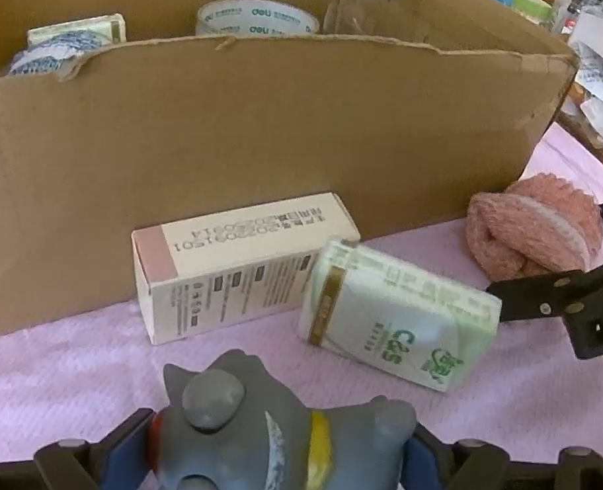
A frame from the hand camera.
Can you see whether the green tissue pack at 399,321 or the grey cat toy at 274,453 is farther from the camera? The green tissue pack.
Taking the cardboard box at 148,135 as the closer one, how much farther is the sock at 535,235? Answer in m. 0.075 metres.
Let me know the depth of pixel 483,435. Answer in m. 0.170 metres.
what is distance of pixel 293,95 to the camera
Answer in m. 0.147 metres.
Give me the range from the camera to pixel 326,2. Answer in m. 0.361 metres.
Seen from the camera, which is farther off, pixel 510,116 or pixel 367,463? Pixel 510,116.
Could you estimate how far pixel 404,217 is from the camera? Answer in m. 0.232 metres.
